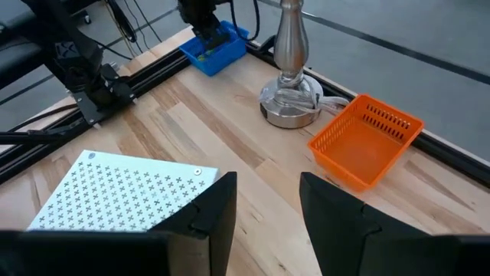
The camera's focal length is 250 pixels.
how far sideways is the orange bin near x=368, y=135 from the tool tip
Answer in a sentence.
I need to move sideways to line up with the orange bin, and the move is 213 mm right.
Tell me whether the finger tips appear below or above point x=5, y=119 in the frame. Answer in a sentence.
The finger tips appear below point x=5, y=119 in the frame.
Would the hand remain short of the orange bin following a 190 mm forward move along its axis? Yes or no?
yes
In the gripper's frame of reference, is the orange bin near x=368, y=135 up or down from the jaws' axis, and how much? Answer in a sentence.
The TCP, moving up or down in gripper coordinates to center on the orange bin near x=368, y=135, needs to go 95 mm down.
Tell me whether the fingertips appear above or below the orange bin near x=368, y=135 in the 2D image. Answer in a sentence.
The fingertips appear below the orange bin near x=368, y=135 in the 2D image.
